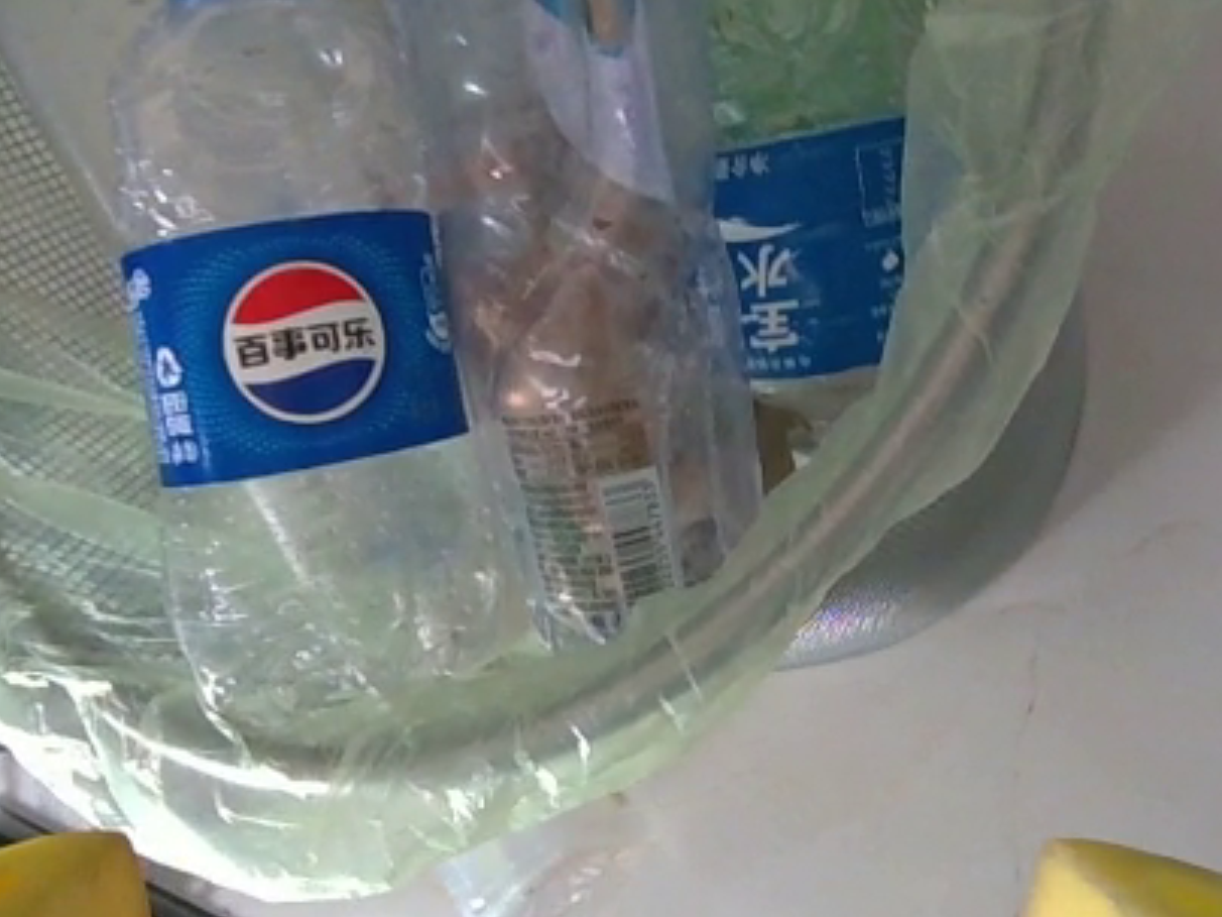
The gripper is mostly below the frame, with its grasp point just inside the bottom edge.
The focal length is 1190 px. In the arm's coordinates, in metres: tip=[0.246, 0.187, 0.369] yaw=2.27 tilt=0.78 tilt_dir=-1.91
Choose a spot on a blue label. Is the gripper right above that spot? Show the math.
Blue label: pixel (285, 346)
Going straight down, the gripper lands at: (1050, 737)
Gap right in the image ≈ -0.084 m
Gap up in the image ≈ 0.071 m
Image right, in the arm's axes = (cos(yaw), sin(yaw)) = (cos(2.27), sin(2.27)) = (-0.644, 0.765)
Image up, in the arm's axes = (-sin(yaw), cos(yaw)) = (-0.765, -0.644)
Move = gap right × image right + gap up × image up = -0.084 × (-0.644, 0.765) + 0.071 × (-0.765, -0.644) = (0.000, -0.110) m
Goal = tip + move = (0.246, 0.187) + (0.000, -0.110) = (0.246, 0.077) m
Distance to move = √(0.000² + (-0.110)²) = 0.110 m
Lined up (within 0.02 m)? 0.110 ≥ 0.02, so no
